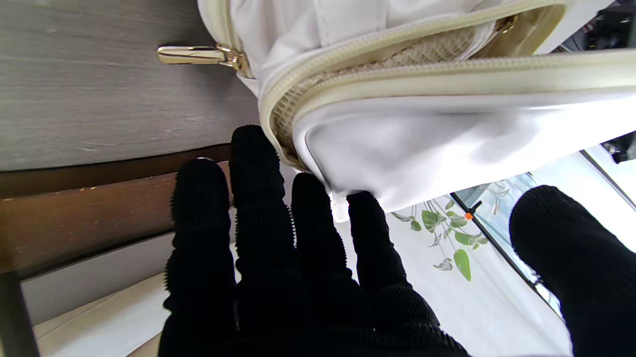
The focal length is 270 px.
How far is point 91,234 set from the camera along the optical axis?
19.5cm

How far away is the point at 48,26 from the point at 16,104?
0.040m

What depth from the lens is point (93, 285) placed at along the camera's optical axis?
0.284 metres

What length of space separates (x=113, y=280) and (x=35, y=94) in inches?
10.93

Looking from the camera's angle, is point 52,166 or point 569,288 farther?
point 52,166

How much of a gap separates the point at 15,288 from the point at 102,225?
0.217ft

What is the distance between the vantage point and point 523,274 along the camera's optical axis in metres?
0.995

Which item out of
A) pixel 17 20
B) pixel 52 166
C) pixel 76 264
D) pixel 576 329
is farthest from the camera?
pixel 76 264

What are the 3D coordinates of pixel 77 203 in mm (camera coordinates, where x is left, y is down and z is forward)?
(145, 16, 159)

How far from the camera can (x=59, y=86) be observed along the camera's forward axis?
112 millimetres

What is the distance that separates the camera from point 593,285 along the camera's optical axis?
6.3cm

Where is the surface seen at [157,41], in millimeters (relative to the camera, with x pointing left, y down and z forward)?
(74, -60, 120)

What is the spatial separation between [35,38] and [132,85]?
1.50 inches

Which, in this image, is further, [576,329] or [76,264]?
[76,264]

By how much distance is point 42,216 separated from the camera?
0.498 feet

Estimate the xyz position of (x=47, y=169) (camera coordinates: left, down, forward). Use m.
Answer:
(0.147, -0.004, 0.143)

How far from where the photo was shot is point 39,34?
9.5cm

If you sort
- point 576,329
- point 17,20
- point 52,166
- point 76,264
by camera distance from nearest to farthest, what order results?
point 576,329
point 17,20
point 52,166
point 76,264

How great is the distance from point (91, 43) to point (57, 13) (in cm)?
1.4

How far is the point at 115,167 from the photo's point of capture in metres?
0.165

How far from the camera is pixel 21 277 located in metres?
0.190

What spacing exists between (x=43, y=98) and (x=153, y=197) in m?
0.098
